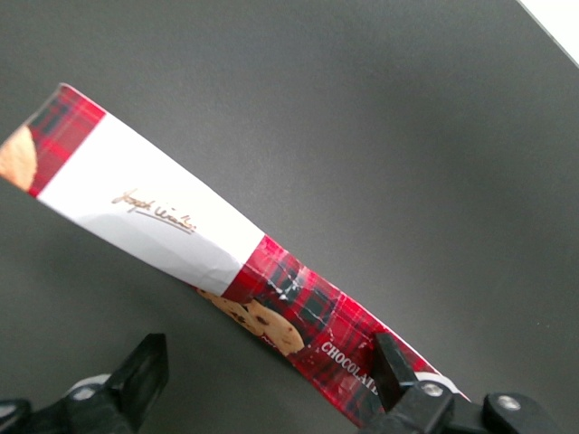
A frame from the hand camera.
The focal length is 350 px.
Operator: From the wrist camera, does the red cookie box located at column 163, row 208 show up left or right of the gripper?
A. right B. left
Robot: B
Operator: Depth to the red cookie box located at column 163, row 208, please.
A. 12.0cm B. 7.7cm C. 4.9cm D. 3.2cm
Robot: A
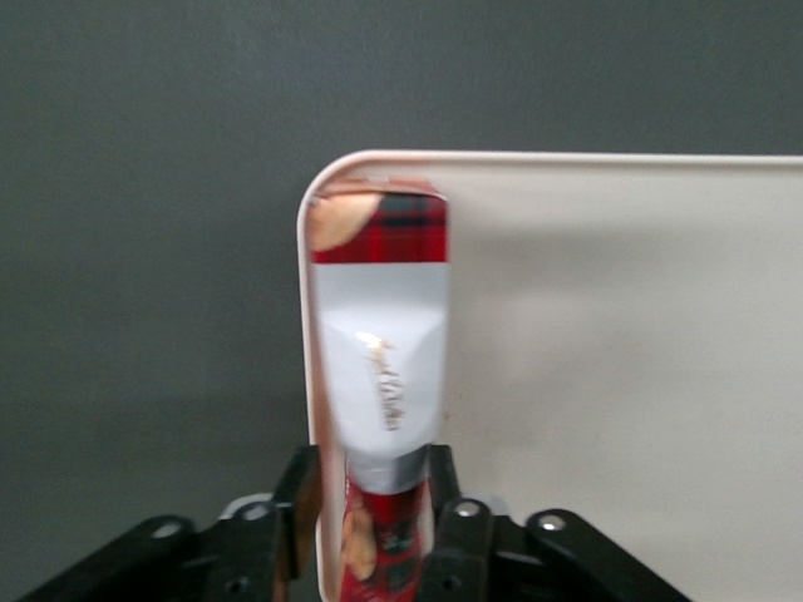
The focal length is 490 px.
Operator: From the wrist camera, does the cream tray located at column 626, row 376 show up left or right of the gripper?
A. right B. left
Robot: A
Operator: Depth to the cream tray located at column 626, row 376, please.
A. 10.9cm B. 20.1cm
Robot: B
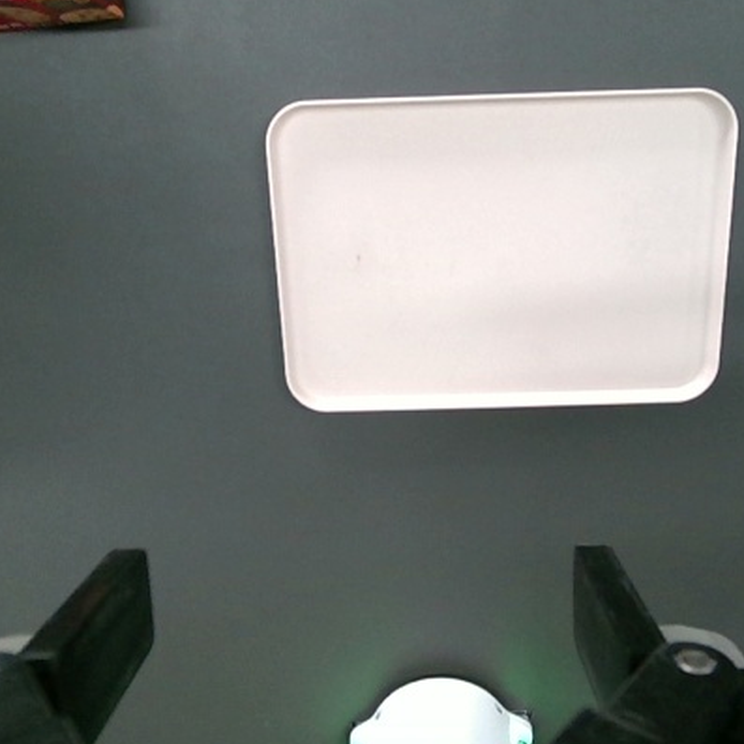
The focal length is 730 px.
Operator: From the wrist camera, does the tray located at column 499, row 250 show up left or right of the gripper?
A. right B. left
Robot: A
Operator: Depth to the tray located at column 499, row 250, please.
A. 31.0cm B. 16.6cm C. 108.7cm D. 58.1cm
Robot: D
